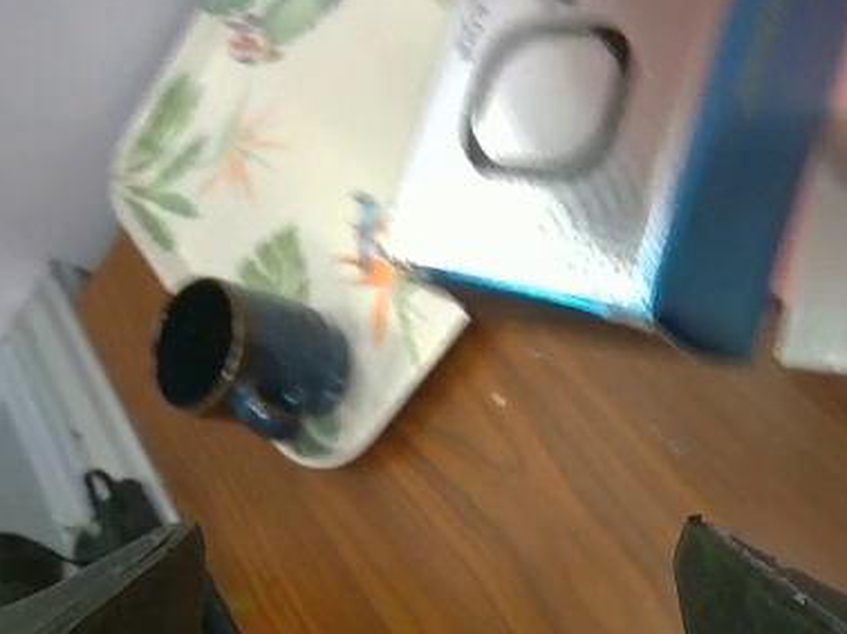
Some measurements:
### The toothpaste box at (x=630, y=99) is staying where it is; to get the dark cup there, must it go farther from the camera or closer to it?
closer

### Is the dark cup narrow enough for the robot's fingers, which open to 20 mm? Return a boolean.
false

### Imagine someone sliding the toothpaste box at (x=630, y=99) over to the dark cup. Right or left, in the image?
left

